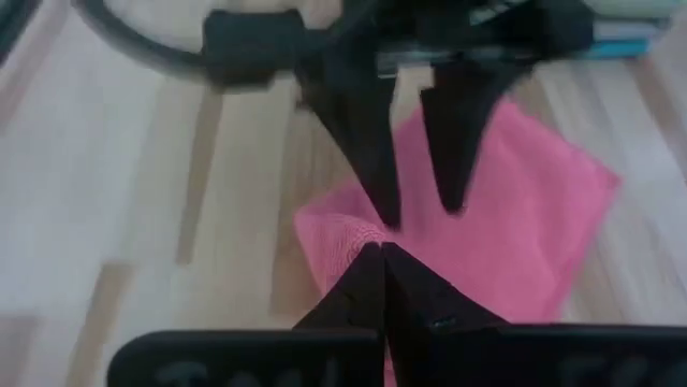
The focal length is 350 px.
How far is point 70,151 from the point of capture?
7.91 inches

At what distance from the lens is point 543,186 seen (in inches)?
9.57

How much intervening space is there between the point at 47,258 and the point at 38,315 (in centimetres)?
2.8

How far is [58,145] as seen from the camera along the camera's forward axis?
0.201 metres

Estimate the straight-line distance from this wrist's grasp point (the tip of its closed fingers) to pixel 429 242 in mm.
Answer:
109

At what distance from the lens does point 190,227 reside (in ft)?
0.630

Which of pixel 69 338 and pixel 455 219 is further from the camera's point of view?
pixel 455 219

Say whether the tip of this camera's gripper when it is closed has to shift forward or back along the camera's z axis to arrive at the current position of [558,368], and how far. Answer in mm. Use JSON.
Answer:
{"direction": "back", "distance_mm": 73}

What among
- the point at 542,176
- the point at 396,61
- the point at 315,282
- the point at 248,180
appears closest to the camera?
the point at 396,61

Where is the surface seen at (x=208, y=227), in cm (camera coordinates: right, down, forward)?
(-7.6, 1.8, 19.4)

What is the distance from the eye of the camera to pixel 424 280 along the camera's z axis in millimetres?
78

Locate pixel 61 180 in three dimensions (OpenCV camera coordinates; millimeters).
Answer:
(-158, -9, 192)

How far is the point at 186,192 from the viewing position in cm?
20.1

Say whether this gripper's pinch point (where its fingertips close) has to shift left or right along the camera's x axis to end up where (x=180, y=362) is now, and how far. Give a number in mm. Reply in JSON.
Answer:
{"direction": "left", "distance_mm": 28}

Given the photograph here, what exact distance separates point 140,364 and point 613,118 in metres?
0.359

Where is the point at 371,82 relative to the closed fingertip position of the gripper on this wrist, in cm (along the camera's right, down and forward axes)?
(0.0, -6.5, 3.4)

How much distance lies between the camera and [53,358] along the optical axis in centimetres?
15.6

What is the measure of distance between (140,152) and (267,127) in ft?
0.253

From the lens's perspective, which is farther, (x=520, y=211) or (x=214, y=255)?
(x=520, y=211)

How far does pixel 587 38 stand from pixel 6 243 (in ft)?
1.000

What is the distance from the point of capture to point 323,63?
13.8 cm

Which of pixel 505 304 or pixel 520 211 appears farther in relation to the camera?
pixel 520 211

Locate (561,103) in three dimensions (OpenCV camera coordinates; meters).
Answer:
(0.177, -0.075, 0.285)

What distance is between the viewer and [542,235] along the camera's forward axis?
22.5 centimetres

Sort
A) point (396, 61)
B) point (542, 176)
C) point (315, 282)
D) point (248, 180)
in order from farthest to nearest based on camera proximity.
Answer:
point (542, 176) > point (248, 180) > point (315, 282) > point (396, 61)

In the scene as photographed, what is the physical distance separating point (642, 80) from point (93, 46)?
1.479 feet

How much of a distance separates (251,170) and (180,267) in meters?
0.068
